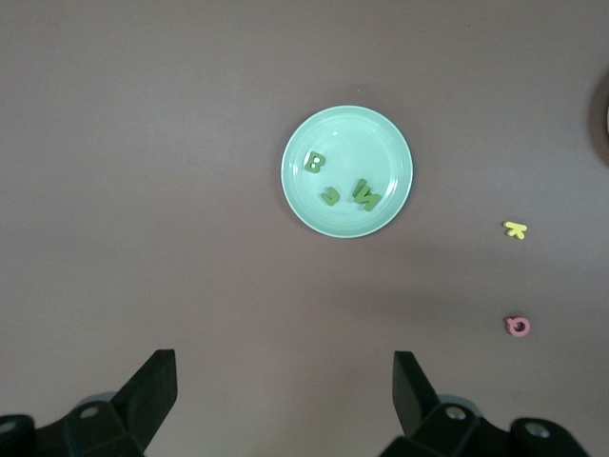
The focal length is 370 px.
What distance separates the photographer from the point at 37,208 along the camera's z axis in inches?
24.29

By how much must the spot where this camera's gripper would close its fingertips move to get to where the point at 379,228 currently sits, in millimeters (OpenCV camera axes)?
(120, -68, 402)

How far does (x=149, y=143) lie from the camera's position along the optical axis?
0.59 m

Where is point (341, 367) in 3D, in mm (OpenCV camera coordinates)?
(57, 230, 629)

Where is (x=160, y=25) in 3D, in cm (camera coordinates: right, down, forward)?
(-22.9, -32.2, 56.9)

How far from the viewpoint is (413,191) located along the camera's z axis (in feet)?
1.92

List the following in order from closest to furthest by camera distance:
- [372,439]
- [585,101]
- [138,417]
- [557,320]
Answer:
[138,417]
[585,101]
[557,320]
[372,439]

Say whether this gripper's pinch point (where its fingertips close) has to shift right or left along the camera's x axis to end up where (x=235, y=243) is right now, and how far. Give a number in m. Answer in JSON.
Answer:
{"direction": "left", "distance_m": 0.108}

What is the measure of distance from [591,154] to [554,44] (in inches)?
6.94

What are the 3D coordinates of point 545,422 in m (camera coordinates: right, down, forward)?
(0.064, 0.051, 0.098)

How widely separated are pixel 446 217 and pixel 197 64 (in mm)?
461

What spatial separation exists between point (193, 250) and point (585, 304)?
64.8 cm

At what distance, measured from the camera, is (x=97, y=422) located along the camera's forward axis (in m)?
0.10

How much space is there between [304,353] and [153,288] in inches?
11.01

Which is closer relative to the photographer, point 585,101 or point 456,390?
point 585,101

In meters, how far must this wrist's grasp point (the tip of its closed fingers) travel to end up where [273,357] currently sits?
0.49

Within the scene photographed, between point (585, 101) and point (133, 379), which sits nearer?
point (133, 379)

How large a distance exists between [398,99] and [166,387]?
1.761 ft

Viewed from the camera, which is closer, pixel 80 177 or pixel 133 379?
pixel 133 379

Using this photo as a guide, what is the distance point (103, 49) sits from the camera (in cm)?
57.8

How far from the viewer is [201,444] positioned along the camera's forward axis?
0.66 metres

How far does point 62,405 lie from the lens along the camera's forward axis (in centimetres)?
66.5

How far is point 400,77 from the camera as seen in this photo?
0.56 m

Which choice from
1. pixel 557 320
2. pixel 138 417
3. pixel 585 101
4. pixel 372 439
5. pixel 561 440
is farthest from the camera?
pixel 372 439

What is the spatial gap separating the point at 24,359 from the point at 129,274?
0.852ft

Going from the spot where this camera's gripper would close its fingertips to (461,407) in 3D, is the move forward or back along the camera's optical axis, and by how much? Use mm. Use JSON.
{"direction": "back", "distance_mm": 58}

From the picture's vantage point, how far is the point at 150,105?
586mm
